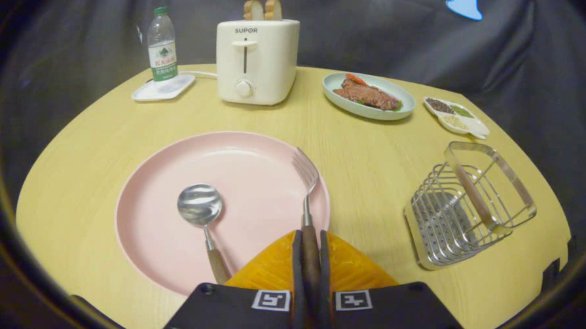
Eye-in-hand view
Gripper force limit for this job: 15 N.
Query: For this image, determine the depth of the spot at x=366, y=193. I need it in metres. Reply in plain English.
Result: The depth is 0.24 m.
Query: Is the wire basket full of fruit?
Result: No, it's empty.
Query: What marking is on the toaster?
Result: The toaster has the word SUPOR printed on its front.
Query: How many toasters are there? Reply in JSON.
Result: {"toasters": 1}
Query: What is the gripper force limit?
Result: The gripper force limit is 15 N.
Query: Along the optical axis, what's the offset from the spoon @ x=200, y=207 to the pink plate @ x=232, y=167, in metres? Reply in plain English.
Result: by 0.05 m
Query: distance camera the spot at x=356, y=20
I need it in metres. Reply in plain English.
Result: Approximately 0.54 m.
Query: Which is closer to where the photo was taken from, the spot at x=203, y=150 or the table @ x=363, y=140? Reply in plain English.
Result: The spot at x=203, y=150 is in front.
